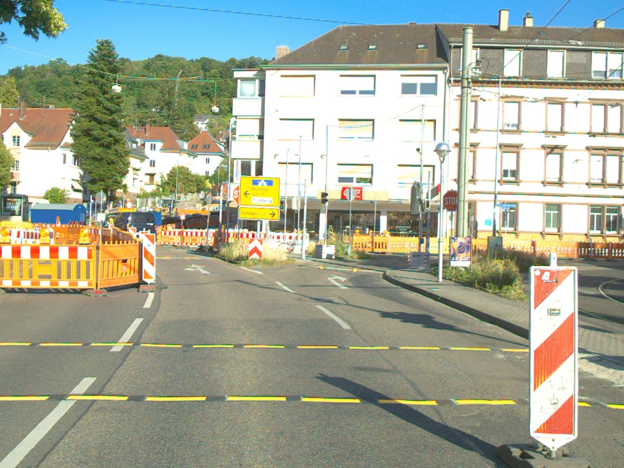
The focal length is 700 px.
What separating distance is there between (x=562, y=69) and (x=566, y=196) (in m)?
8.30

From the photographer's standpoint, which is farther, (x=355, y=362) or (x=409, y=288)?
(x=409, y=288)

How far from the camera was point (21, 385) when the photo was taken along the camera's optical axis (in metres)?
6.55

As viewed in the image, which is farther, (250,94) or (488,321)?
(250,94)

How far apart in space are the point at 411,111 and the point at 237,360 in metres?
42.3

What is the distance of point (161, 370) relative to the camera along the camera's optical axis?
7303 mm

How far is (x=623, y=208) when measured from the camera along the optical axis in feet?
159

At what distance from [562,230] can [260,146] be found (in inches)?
852

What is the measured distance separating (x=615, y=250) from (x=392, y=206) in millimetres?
14247

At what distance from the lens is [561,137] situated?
48.5 m

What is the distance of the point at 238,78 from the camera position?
50931 mm

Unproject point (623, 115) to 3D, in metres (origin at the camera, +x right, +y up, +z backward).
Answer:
(21.26, 7.73, -48.54)

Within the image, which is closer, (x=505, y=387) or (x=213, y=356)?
(x=505, y=387)

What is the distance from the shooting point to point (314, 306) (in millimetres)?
13335

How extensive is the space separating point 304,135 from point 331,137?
1.96 m

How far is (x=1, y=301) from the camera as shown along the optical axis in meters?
13.3

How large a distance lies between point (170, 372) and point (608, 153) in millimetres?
47249

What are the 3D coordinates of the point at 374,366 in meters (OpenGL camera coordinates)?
(0.68, -1.39, -7.72)

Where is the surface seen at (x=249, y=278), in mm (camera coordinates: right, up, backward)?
(-1787, -1218, -20028)

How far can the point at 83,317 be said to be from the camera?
36.4 feet

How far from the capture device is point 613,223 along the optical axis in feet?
160

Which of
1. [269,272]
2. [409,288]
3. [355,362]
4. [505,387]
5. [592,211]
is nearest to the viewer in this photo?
[505,387]

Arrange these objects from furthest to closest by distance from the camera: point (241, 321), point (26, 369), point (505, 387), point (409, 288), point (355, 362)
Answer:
point (409, 288)
point (241, 321)
point (355, 362)
point (26, 369)
point (505, 387)
